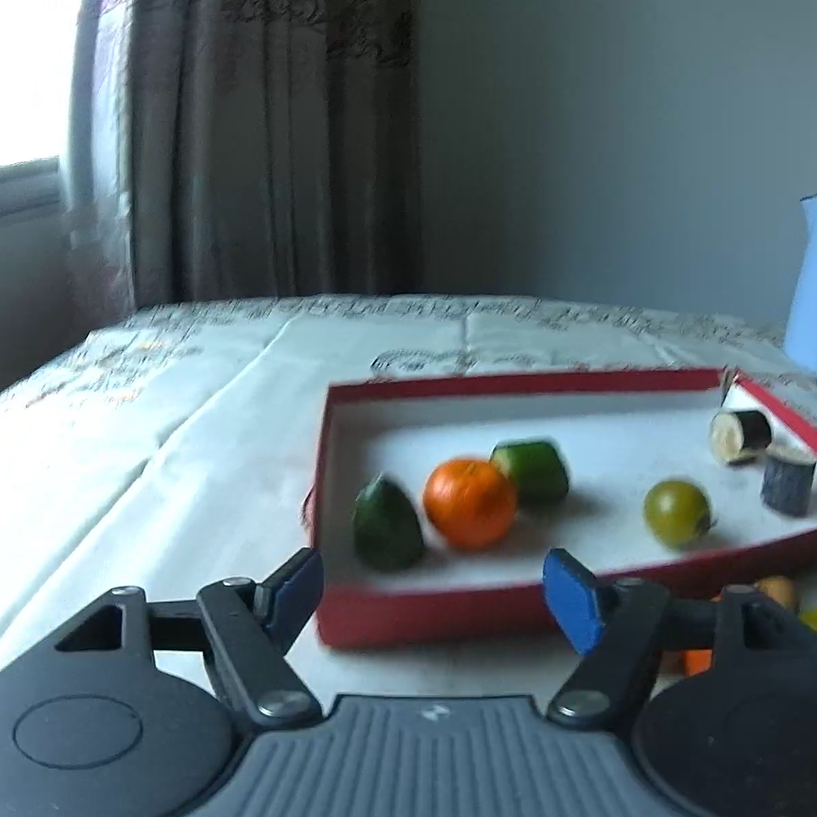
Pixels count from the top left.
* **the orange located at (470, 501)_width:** 4.4 centimeters.
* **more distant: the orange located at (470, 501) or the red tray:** The red tray.
